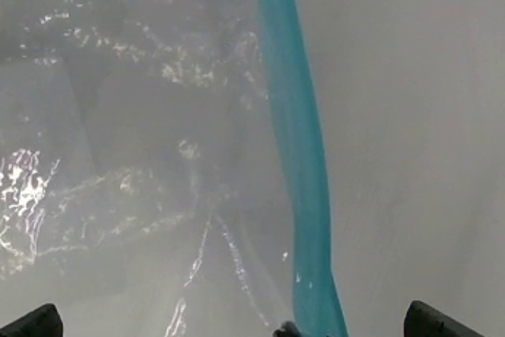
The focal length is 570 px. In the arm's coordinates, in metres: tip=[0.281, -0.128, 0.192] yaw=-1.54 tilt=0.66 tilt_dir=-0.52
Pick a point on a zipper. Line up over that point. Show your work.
Zipper: pixel (294, 153)
Where the gripper would land: (108, 175)
Offset right in the picture ~ 0.113 m
Offset up in the picture ~ 0.005 m
Picture right, in the arm's axes = (cos(yaw), sin(yaw)) = (cos(-1.54), sin(-1.54)) = (0.031, -1.000)
Picture up, in the arm's axes = (-sin(yaw), cos(yaw)) = (1.000, 0.031)
Move = offset right * picture right + offset up * picture up = 0.113 * (0.031, -1.000) + 0.005 * (1.000, 0.031) = (0.009, -0.113) m
New position = tip + move = (0.281, -0.128) + (0.009, -0.113) = (0.290, -0.241) m
Distance to move = sqrt(0.009**2 + (-0.113)**2) = 0.113 m
Lined up to begin with (within 0.02 m)? 0.113 >= 0.02, so no
